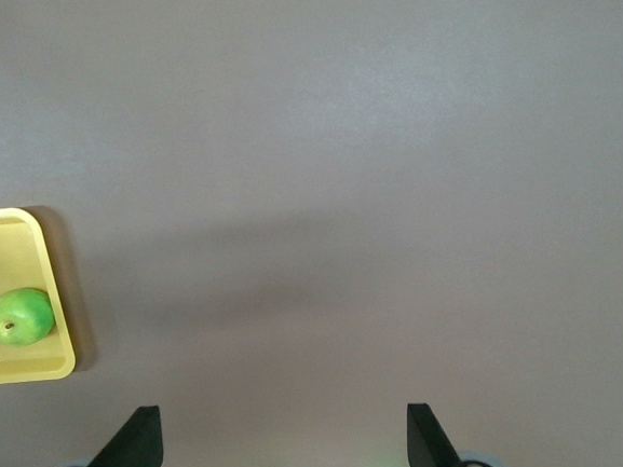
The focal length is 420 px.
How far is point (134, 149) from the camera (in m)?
0.572
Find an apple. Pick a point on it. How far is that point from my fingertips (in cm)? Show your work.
Where the fingertips would meet: pixel (285, 412), depth ≈ 16.4 cm
Apple: pixel (21, 317), depth ≈ 57.0 cm
Forward = object depth - fingertip depth = 57.0 - 16.4 = 40.6 cm
Right of the fingertips ≈ -39.0 cm
Down from the fingertips ≈ 1.9 cm
Total distance = √(forward² + right² + down²) = √(40.6² + (-39.0)² + 1.9²) = 56.3 cm
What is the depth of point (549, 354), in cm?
62.2
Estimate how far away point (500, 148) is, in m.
0.549
